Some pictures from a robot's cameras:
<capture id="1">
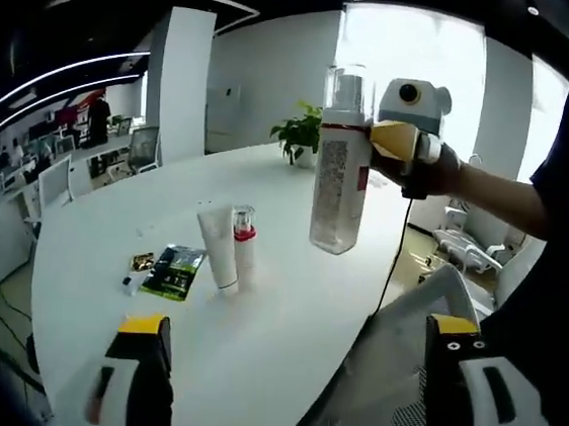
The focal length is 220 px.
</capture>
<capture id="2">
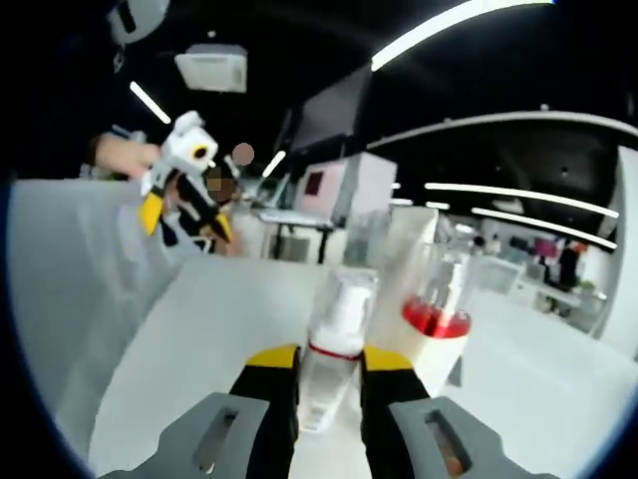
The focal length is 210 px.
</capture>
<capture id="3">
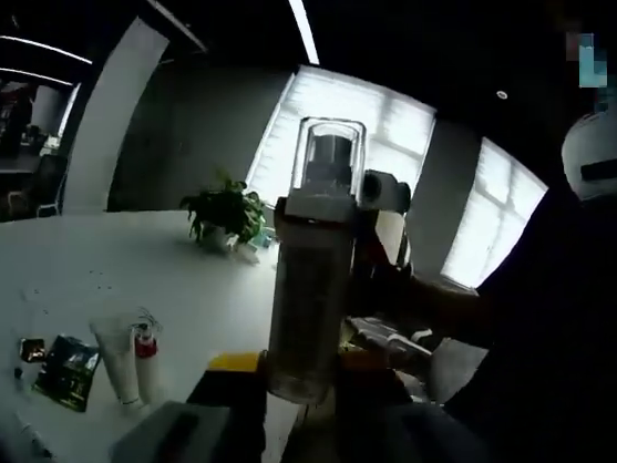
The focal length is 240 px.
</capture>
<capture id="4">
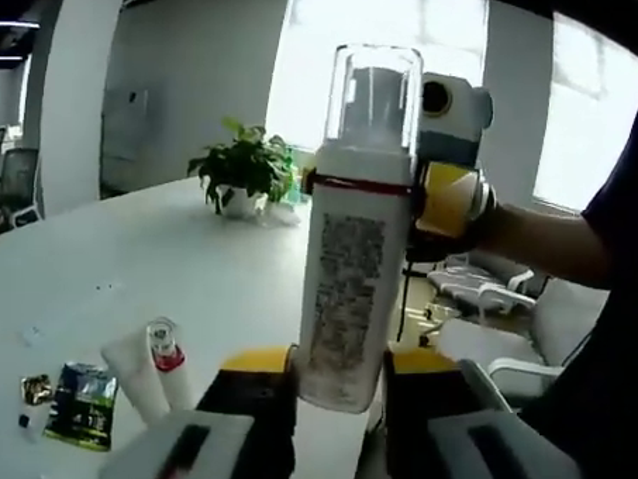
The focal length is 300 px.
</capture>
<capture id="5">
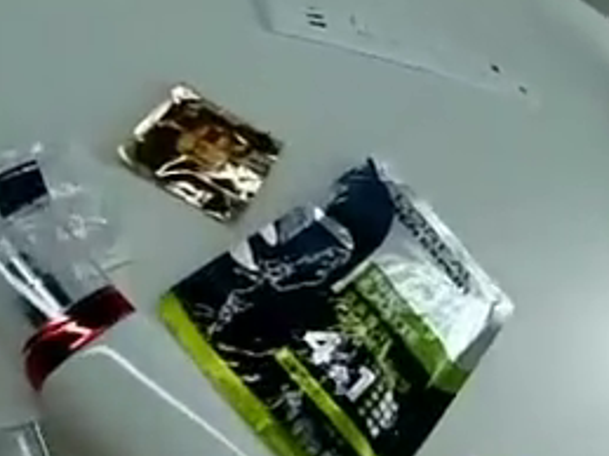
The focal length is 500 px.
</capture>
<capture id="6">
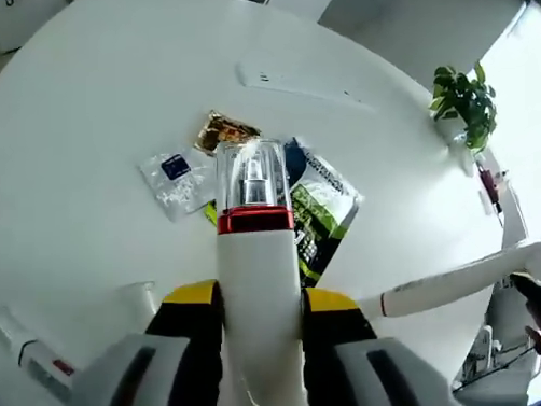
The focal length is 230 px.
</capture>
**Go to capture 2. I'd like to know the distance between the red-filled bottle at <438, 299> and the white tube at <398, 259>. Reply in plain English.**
The 3D distance between the red-filled bottle at <438, 299> and the white tube at <398, 259> comes to 45 millimetres.

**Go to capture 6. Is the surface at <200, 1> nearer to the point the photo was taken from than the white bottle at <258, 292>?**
no

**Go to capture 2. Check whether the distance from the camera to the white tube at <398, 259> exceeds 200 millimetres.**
no

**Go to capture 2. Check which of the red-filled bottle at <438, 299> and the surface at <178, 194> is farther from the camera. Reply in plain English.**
Given the red-filled bottle at <438, 299> and the surface at <178, 194>, the farther one from the lens is the surface at <178, 194>.

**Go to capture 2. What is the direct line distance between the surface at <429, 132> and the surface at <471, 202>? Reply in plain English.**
The surface at <471, 202> lies at a distance from the surface at <429, 132> of about 1915 millimetres.

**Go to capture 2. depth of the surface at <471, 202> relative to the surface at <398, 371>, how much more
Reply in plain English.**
The range offset of the surface at <471, 202> beyond the surface at <398, 371> is 3730 millimetres.

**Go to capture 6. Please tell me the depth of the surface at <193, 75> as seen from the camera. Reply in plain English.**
From the lens, the surface at <193, 75> is about 258 millimetres away.

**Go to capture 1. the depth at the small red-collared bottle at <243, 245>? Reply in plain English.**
The camera is separated from the small red-collared bottle at <243, 245> by 352 millimetres.

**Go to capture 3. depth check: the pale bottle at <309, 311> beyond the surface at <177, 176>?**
no

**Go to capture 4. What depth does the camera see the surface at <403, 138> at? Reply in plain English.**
The z-distance from the camera to the surface at <403, 138> is 75 millimetres.

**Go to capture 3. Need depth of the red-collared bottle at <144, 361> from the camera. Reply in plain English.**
The camera depth at the red-collared bottle at <144, 361> is 219 millimetres.

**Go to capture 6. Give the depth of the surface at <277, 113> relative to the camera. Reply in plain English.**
The estimated depth of the surface at <277, 113> from the camera is 285 millimetres.

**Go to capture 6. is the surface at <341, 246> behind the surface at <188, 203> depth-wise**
yes

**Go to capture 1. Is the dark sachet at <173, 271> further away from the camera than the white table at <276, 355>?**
yes

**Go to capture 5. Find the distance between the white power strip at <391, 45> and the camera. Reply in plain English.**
The camera sees the white power strip at <391, 45> at a depth of 359 millimetres.

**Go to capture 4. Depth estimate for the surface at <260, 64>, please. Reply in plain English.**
The distance between the lens and the surface at <260, 64> is 2278 millimetres.

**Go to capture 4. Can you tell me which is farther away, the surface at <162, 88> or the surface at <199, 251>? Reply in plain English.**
Out of the surface at <162, 88> and the surface at <199, 251>, the one further from the camera is the surface at <162, 88>.

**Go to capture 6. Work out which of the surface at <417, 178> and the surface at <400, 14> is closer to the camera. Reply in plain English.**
Between the surface at <417, 178> and the surface at <400, 14>, the one that comes first in depth is the surface at <417, 178>.

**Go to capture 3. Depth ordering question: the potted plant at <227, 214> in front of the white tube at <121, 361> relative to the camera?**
no

